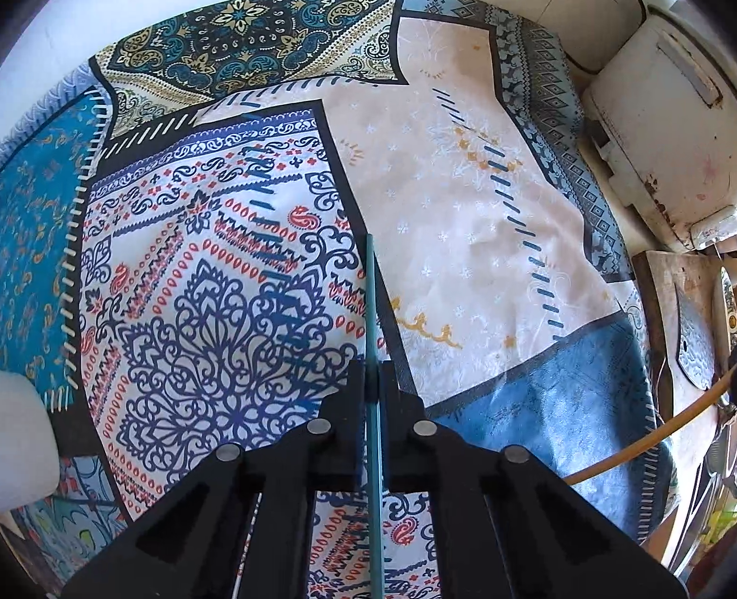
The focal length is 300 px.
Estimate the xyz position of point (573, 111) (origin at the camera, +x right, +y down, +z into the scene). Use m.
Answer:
(0.188, -0.173, 0.179)

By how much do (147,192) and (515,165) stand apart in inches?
9.27

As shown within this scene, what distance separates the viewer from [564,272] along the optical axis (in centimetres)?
16.4

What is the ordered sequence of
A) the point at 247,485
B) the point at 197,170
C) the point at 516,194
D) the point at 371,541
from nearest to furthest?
the point at 247,485, the point at 371,541, the point at 197,170, the point at 516,194

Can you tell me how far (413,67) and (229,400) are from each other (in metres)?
0.273

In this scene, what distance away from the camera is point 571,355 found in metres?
0.154

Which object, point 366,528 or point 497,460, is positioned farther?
point 366,528

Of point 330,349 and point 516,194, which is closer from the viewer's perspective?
point 330,349

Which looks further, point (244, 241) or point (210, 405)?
point (244, 241)

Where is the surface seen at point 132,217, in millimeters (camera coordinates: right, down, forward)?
(-137, -47, 124)

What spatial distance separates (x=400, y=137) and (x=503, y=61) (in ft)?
0.505

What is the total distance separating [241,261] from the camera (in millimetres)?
131

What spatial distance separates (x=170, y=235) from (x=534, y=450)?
0.234m

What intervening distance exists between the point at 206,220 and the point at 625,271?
0.307 metres

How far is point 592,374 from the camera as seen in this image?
0.154m

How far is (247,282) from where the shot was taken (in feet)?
0.425

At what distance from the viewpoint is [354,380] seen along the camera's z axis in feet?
0.352

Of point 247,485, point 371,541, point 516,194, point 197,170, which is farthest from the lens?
point 516,194

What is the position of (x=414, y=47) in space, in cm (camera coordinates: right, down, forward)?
(3.8, -21.5, 18.0)

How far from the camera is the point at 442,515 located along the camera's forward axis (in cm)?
4.9

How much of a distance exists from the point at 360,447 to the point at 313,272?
83mm

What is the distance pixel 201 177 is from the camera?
13.8 centimetres

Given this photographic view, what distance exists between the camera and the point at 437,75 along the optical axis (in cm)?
19.5
